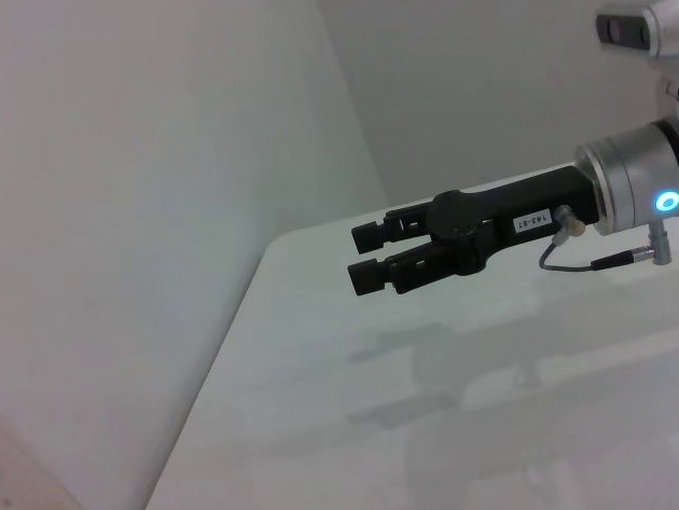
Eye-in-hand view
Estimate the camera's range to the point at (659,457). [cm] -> Roughly 27.3 cm
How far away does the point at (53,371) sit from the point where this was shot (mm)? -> Roughly 313 mm
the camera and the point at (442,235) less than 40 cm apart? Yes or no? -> Yes
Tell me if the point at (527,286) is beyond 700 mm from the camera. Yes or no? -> No
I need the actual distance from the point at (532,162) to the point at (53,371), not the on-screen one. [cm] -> Roughly 57.4 cm
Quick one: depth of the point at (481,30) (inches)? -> Roughly 26.5 in
